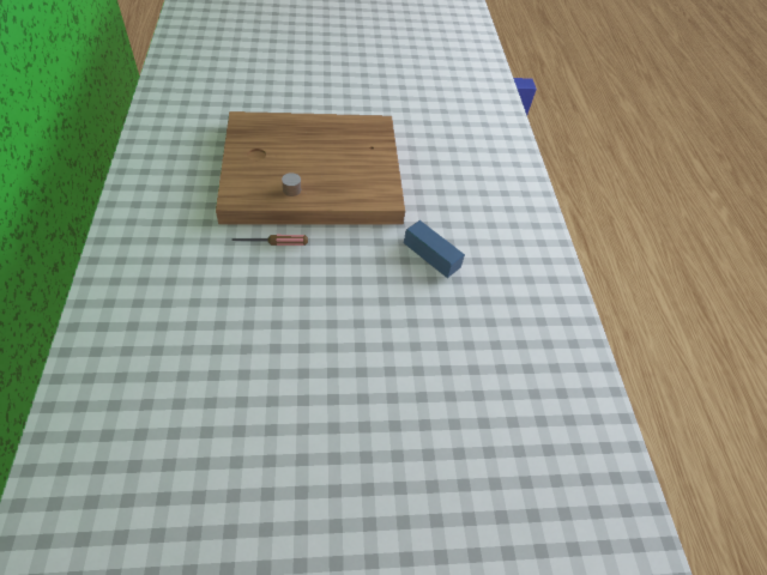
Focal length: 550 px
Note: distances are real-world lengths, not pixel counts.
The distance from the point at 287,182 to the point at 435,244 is 0.184 m.
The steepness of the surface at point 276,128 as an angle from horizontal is 0°.
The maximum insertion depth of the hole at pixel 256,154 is 0.004 m.
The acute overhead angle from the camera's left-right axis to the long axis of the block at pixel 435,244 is 45°.
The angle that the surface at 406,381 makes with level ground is 0°.
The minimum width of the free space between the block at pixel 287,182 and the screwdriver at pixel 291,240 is 0.023 m.
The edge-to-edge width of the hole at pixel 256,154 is 0.023 m.
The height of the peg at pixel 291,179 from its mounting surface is 0.017 m.
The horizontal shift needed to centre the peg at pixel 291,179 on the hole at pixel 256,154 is 0.076 m.
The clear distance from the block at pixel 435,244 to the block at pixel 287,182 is 0.021 m.
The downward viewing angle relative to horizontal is 53°.
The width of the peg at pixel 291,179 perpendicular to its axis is 0.021 m.
